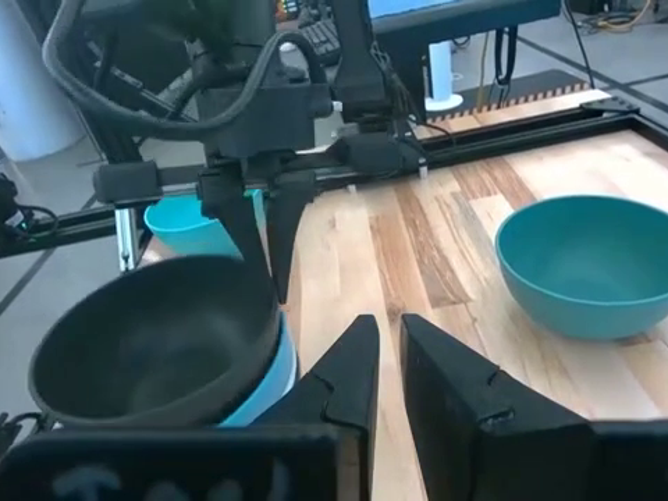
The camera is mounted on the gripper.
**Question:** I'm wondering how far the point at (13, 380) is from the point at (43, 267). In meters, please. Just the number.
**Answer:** 0.85

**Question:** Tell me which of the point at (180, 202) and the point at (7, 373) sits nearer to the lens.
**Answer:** point at (180, 202)

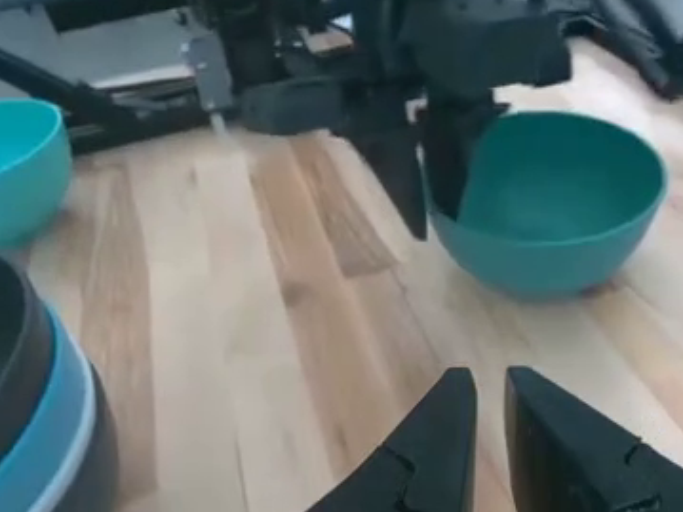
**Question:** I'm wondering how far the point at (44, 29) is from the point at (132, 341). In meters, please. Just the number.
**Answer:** 0.69

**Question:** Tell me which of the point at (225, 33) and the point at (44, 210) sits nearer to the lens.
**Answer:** point at (44, 210)

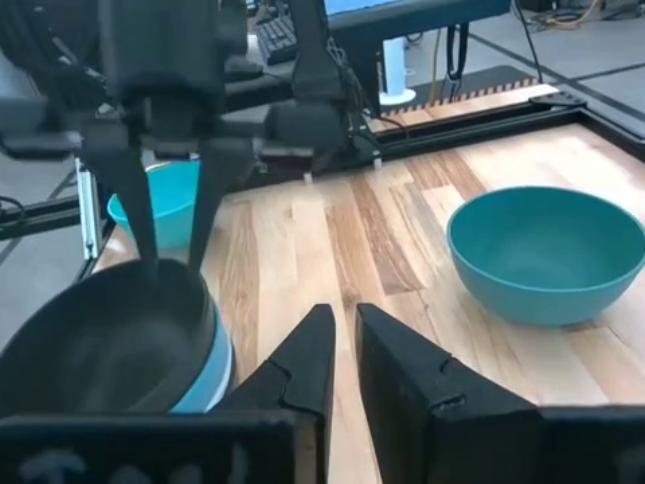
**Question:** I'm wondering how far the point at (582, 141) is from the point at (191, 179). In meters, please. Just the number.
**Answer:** 0.55

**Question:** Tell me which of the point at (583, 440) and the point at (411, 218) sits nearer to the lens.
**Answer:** point at (583, 440)

